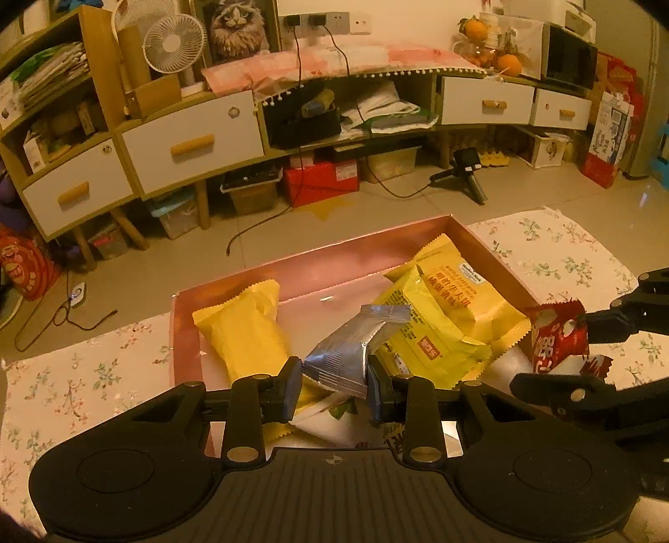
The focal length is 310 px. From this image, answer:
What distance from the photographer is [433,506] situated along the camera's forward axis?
44 mm

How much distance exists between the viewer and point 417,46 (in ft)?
2.520

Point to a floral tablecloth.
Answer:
(84, 376)

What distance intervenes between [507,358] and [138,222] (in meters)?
1.045

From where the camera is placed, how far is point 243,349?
184 millimetres

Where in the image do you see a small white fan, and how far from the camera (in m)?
(174, 44), 0.561 m

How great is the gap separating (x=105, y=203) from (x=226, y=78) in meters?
0.485

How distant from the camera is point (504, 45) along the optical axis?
83.7 centimetres

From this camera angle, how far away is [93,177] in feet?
2.054

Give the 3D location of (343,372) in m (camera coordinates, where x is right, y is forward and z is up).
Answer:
(0.004, 0.142, -0.039)

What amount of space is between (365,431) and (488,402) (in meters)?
0.079

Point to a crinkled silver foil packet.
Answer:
(356, 347)

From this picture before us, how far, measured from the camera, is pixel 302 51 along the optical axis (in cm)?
68.9

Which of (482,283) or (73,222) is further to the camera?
(73,222)

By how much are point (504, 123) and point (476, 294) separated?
107.8 cm

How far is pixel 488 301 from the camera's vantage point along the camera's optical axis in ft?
0.640

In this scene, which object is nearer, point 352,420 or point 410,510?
point 410,510

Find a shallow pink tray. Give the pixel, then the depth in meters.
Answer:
(184, 334), 0.212 meters

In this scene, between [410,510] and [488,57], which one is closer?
[410,510]

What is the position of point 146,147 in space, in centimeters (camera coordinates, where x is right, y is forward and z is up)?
(-49.3, 64.4, 36.9)

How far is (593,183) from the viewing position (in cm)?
104.4

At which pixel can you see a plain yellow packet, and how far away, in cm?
(247,334), 19.1 cm
